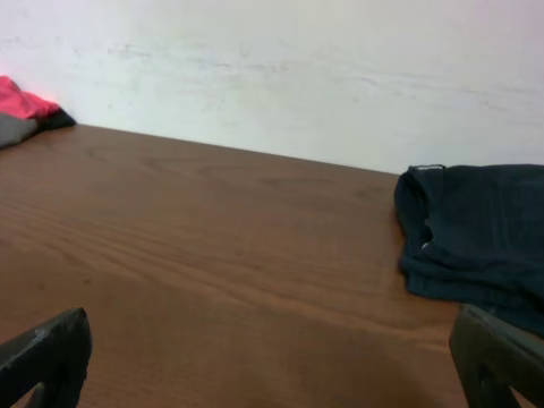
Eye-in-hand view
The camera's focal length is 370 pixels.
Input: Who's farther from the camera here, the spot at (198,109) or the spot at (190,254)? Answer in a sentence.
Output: The spot at (198,109) is more distant.
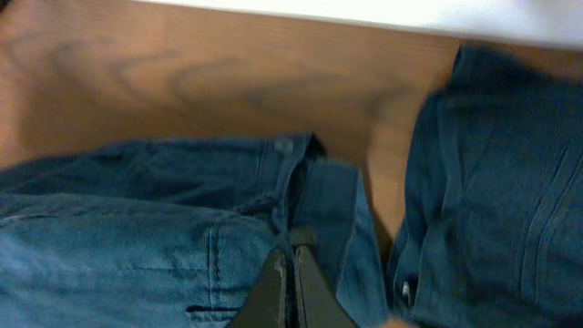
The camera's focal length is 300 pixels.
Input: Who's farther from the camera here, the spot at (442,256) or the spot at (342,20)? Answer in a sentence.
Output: The spot at (342,20) is more distant.
